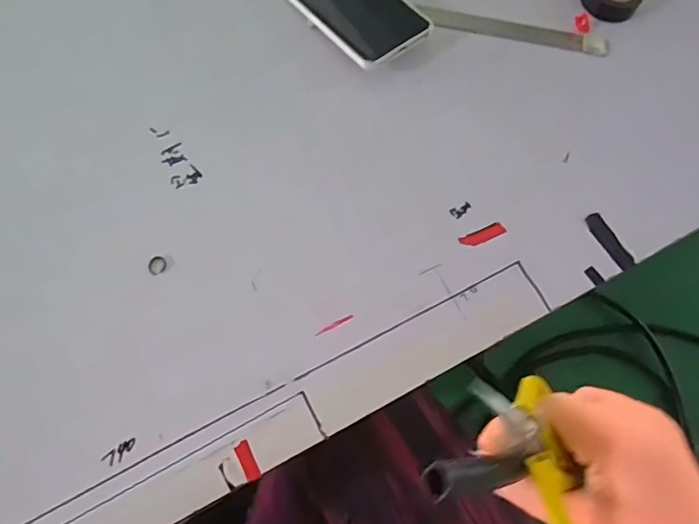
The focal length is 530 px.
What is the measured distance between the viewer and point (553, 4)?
1.669 feet

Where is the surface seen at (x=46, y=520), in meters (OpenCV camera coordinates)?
(-0.181, 0.154, 0.310)

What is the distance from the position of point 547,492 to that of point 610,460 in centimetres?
4.0

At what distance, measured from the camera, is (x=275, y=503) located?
46.6 centimetres

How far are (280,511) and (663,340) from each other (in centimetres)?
96.2

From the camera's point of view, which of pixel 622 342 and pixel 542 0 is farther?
pixel 622 342

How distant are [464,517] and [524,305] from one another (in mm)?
170

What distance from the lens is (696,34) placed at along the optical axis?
68.5cm

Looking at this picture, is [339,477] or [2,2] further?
[2,2]

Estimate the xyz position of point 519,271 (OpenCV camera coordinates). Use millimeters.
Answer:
(128, 7, 406)

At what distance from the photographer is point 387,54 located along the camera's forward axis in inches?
17.98

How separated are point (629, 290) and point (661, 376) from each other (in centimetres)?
40.5

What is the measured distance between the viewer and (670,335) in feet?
3.667

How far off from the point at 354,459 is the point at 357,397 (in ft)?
0.251

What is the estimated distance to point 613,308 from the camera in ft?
3.702

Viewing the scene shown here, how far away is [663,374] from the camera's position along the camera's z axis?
1103 mm

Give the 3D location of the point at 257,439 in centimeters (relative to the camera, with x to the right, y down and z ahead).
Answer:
(-6.3, 12.0, 35.5)

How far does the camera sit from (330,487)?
0.426 m

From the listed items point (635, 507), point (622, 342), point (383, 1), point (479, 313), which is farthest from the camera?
point (622, 342)

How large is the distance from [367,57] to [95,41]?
0.273 meters

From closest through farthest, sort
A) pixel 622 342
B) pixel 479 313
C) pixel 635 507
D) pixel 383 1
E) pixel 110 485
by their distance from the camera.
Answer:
pixel 635 507 → pixel 110 485 → pixel 479 313 → pixel 383 1 → pixel 622 342

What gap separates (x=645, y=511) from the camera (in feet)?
0.858

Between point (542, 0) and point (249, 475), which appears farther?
point (542, 0)
